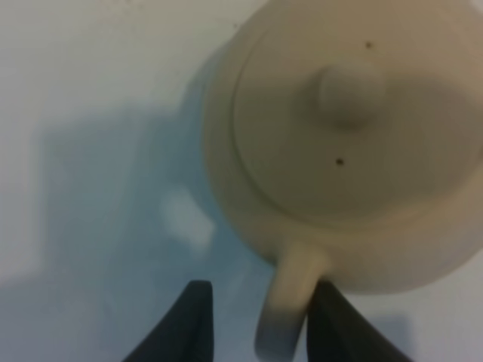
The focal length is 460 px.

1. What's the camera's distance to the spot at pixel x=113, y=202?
19.8 centimetres
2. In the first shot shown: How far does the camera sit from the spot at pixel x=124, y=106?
19.7 centimetres
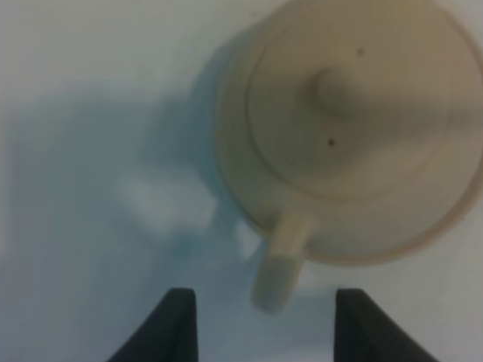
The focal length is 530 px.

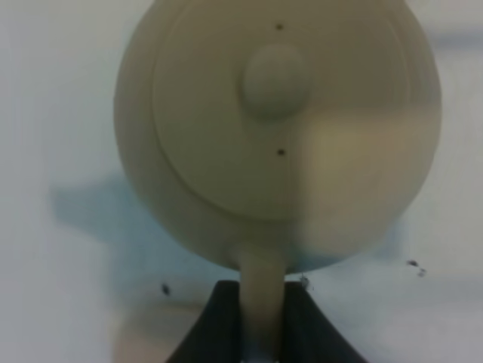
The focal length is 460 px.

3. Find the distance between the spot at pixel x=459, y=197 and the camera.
20.5 centimetres
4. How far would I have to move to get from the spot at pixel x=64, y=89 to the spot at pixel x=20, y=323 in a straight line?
17.2 centimetres
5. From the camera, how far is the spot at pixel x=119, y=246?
27.7 centimetres
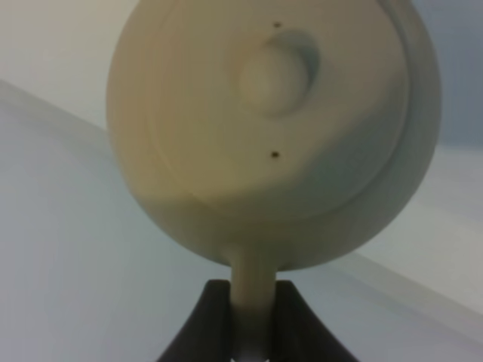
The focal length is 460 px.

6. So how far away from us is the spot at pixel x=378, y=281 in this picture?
40.3 centimetres
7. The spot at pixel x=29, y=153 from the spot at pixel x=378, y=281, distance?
33.6 centimetres
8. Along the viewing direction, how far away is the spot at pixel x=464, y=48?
19.1 centimetres
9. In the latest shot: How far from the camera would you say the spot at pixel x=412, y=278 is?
37.7 centimetres
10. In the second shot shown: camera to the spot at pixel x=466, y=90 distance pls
20.7 centimetres
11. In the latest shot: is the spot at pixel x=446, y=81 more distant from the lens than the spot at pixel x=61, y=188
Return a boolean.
false
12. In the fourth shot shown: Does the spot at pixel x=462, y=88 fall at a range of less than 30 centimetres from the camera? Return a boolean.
true
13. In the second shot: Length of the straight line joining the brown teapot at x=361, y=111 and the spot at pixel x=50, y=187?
14.4 centimetres
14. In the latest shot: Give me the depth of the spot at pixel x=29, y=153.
43.0 centimetres
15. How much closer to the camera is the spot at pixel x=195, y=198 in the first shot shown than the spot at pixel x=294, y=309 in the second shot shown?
3.5 centimetres
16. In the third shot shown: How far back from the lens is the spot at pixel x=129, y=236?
27.3 centimetres
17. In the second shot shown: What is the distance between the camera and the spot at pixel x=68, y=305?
24.4 centimetres
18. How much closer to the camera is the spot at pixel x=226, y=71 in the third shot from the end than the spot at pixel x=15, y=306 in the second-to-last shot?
9.4 centimetres
